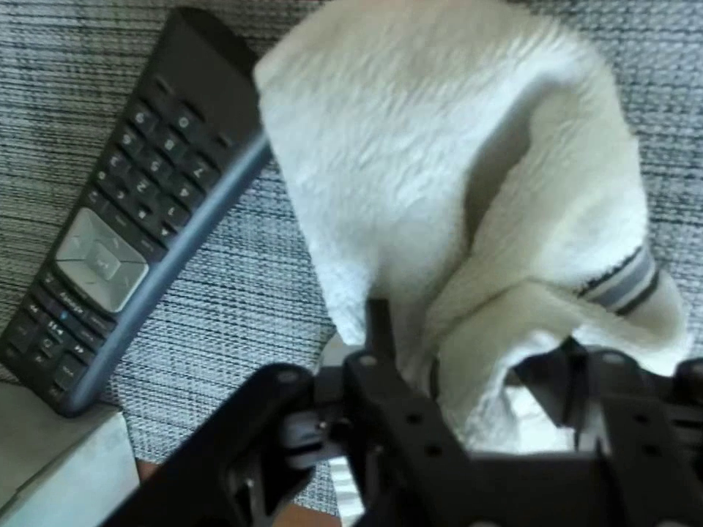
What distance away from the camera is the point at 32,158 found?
240mm

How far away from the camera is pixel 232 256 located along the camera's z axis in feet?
0.741

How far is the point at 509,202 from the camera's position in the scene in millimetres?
141

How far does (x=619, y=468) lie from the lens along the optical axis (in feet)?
0.272

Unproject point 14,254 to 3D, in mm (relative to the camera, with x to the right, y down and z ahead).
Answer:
(-166, -4, 266)

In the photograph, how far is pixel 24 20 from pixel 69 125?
42mm

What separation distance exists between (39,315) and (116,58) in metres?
0.116

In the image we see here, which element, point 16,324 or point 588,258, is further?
point 16,324

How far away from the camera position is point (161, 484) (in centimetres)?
8.7

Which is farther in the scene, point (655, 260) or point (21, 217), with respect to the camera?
point (21, 217)

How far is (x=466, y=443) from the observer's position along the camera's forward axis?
0.444 feet

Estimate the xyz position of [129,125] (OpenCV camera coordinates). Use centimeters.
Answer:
(-7.7, -4.8, 18.8)

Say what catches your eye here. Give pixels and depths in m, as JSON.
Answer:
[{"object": "white kitchen towel", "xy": [421, 175], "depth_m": 0.145}]

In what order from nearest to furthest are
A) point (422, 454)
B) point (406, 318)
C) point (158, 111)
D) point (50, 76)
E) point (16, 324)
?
point (422, 454)
point (406, 318)
point (158, 111)
point (50, 76)
point (16, 324)

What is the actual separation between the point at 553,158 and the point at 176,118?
0.397 feet

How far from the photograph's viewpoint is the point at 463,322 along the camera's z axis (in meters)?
0.145

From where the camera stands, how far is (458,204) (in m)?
0.147

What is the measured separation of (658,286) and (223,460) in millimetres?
127
